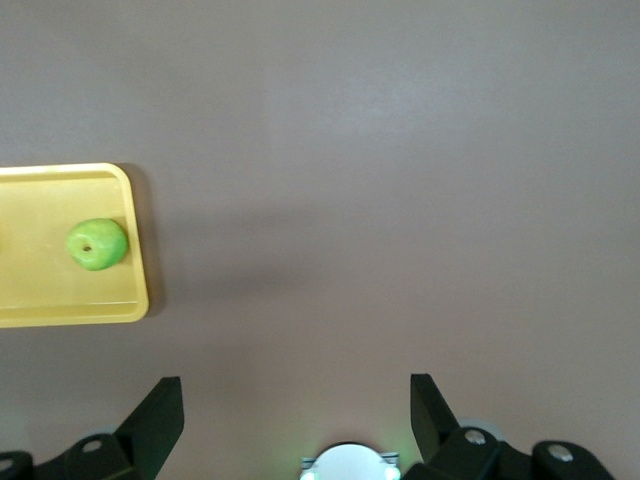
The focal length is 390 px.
Operator: So how far away from us is the spot at (519, 252) in this picture?
[a] 645 mm
[b] 427 mm
Robot: [a] 645 mm
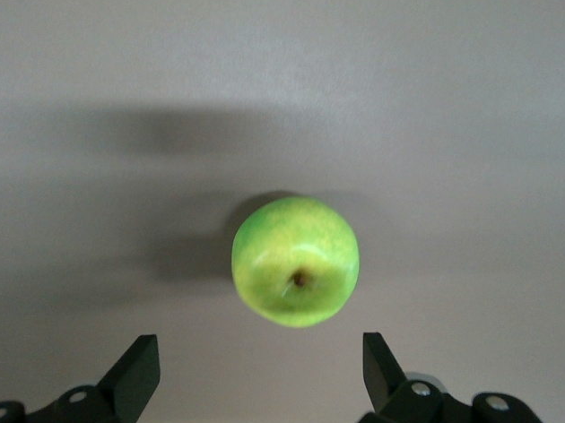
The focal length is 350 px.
Operator: So how far away from us is the green apple at (296, 263) in this picture?
[a] 416 mm
[b] 201 mm
[c] 862 mm
[d] 97 mm
Robot: [b] 201 mm
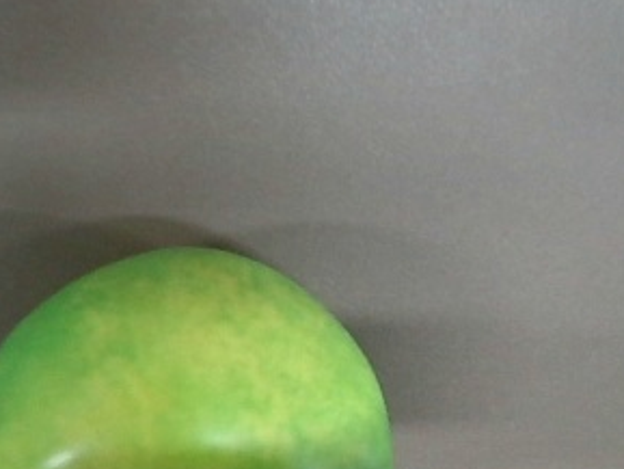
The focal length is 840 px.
Operator: So how far away from us is the spot at (147, 381) in this picture?
[a] 259 mm
[b] 137 mm
Robot: [b] 137 mm
